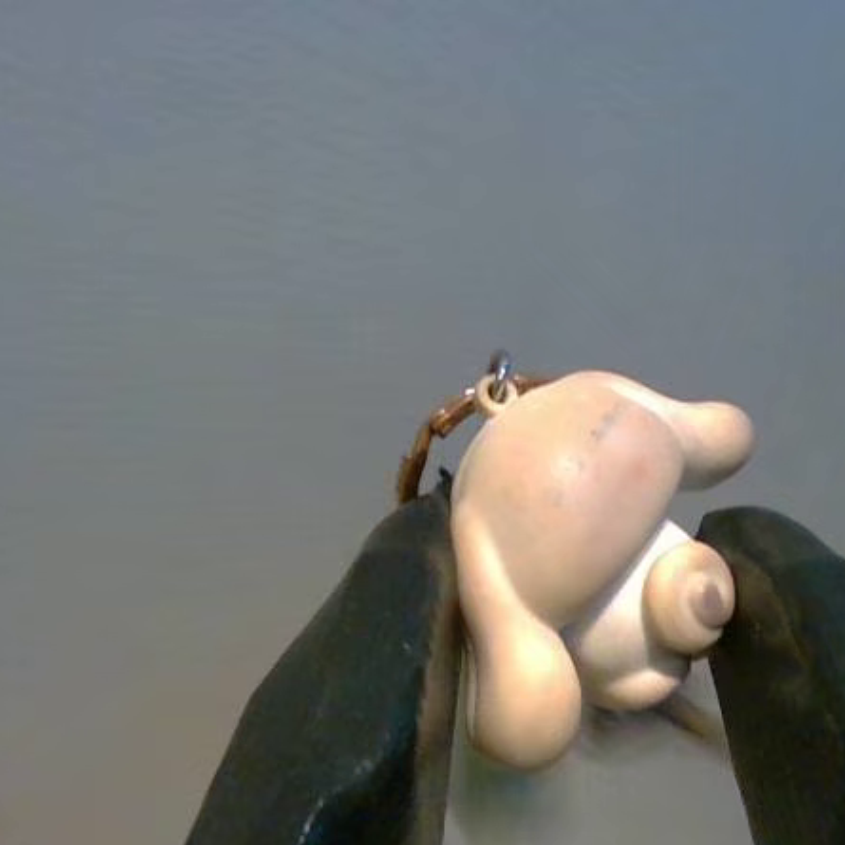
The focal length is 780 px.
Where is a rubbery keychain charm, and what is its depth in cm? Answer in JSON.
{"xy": [578, 553], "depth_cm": 8.2}
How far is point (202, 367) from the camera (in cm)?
18.7
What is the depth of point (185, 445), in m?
0.19
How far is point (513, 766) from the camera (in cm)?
8.0
